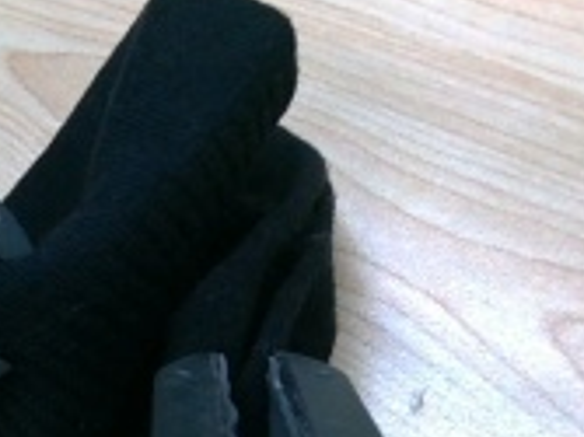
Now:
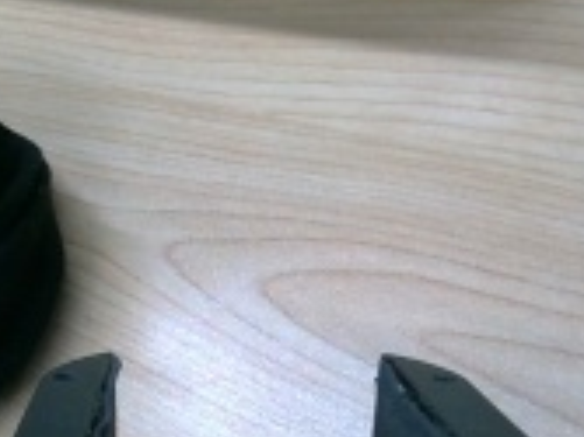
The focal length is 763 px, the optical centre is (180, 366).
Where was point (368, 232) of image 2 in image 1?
out of view
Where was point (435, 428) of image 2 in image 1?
on the gripper
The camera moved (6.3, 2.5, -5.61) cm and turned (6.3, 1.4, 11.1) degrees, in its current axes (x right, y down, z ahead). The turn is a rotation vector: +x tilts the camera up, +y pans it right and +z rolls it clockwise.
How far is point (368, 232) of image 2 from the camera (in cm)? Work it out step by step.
Match in image 1: out of view, so can't triangulate
Estimated depth ≈ 17.1 cm
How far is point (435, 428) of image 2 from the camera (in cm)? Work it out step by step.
Match in image 1: it moves with the camera, so can't triangulate
Estimated depth ≈ 7.8 cm
